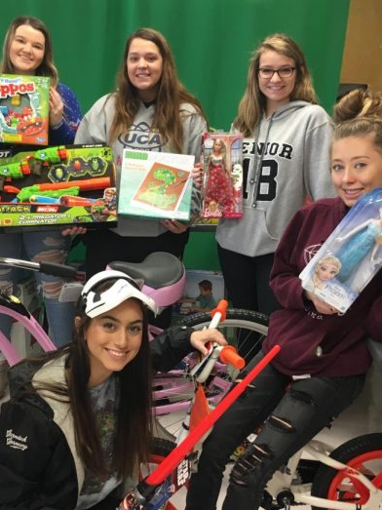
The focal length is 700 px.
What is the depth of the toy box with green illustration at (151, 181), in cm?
244.9
